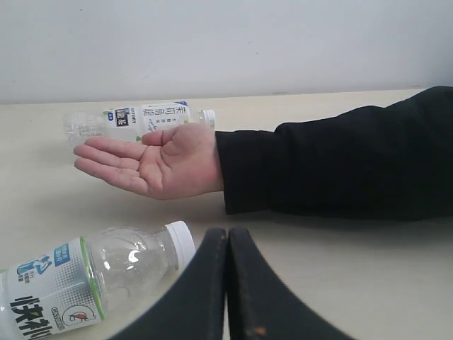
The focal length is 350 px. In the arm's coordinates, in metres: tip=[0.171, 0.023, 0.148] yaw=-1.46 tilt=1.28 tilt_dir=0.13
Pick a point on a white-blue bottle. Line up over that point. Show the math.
White-blue bottle: pixel (141, 117)
Spot straight below the gripper: below the picture
Offset right in the picture: about -0.123 m
Offset up in the picture: about 0.348 m
Picture right, in the arm's axes = (cos(yaw), sin(yaw)) = (cos(-1.46), sin(-1.46)) = (0.111, -0.994)
Picture up, in the arm's axes = (-sin(yaw), cos(yaw)) = (0.994, 0.111)
Move = offset right * picture right + offset up * picture up = -0.123 * (0.111, -0.994) + 0.348 * (0.994, 0.111) = (0.332, 0.161) m
Target = tip + move = (0.171, 0.023) + (0.332, 0.161) = (0.503, 0.184) m
Distance to move = sqrt(0.332^2 + 0.161^2) = 0.369 m
Already lined up (within 0.02 m)? 0.369 >= 0.02, so no
